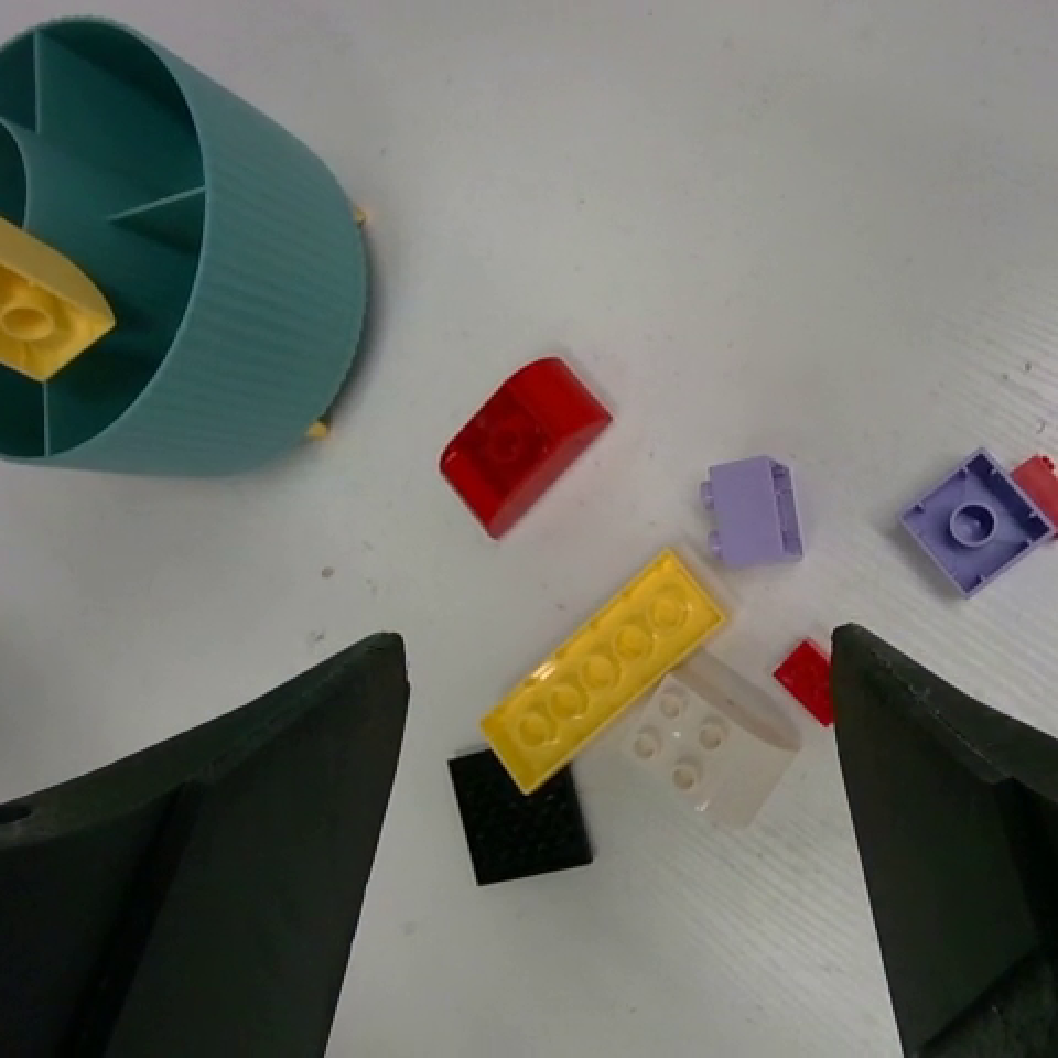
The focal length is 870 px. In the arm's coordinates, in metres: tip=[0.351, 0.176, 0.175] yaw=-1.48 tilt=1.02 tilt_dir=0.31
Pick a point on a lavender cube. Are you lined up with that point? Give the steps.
Lavender cube: pixel (975, 523)
Going straight down, the gripper lands at: (788, 638)
Offset right in the image ≈ 0.059 m
Offset up in the image ≈ 0.033 m
Image right, in the arm's axes = (cos(yaw), sin(yaw)) = (cos(-1.48), sin(-1.48)) = (0.091, -0.996)
Image up, in the arm's axes = (-sin(yaw), cos(yaw)) = (0.996, 0.091)
Move = offset right × image right + offset up × image up = 0.059 × (0.091, -0.996) + 0.033 × (0.996, 0.091) = (0.038, -0.056) m
New position = tip + move = (0.351, 0.176) + (0.038, -0.056) = (0.389, 0.120) m
Distance to move = √(0.038² + (-0.056)²) = 0.068 m
Lined up (within 0.02 m)? 0.068 ≥ 0.02, so no
